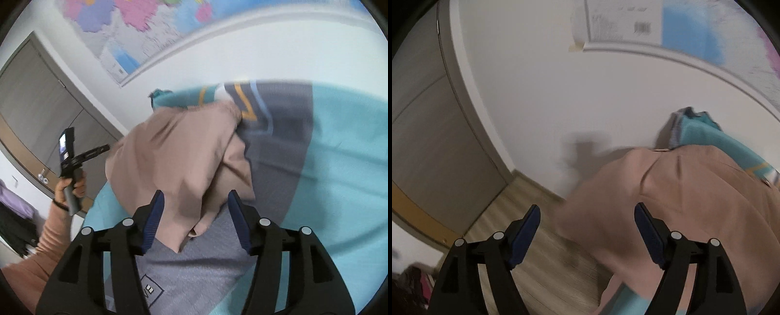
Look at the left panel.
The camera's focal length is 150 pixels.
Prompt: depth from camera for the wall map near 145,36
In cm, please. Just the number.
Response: 21.9

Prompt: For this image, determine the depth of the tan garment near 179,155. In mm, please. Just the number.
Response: 192

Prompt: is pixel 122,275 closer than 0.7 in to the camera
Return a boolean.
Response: false

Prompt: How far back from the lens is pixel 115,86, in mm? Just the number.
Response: 557

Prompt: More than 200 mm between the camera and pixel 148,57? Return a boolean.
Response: true

